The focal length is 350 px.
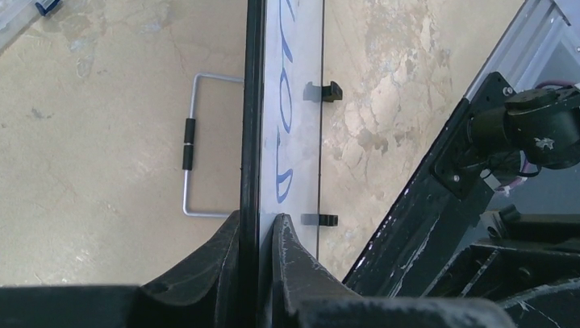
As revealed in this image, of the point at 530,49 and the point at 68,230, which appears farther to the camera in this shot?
the point at 530,49

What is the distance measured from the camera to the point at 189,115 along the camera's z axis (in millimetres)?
364

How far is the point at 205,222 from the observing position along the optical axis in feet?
1.193

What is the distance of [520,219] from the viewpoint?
181 millimetres

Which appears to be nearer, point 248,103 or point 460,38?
point 248,103

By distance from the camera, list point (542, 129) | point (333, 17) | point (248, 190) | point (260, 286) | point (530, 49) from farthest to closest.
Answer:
point (530, 49), point (333, 17), point (542, 129), point (248, 190), point (260, 286)

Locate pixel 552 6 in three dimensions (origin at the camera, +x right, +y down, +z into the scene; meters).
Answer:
(0.445, -0.268, 0.597)

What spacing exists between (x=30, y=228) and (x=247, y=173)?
0.304 meters

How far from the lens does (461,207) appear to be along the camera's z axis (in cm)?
49.2

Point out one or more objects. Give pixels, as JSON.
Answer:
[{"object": "wire stand", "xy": [192, 147]}, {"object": "whiteboard", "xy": [294, 56]}]

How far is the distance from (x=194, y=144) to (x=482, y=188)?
16.13 inches

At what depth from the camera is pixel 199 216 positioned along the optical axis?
1.182ft

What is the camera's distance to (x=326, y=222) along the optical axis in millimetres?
407

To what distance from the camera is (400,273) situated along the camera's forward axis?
45.0 centimetres

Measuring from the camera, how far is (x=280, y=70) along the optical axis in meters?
0.136

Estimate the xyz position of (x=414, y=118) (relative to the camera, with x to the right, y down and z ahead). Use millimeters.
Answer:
(169, -63, 478)

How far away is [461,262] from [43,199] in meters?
0.343

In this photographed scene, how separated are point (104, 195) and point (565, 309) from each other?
1.136ft
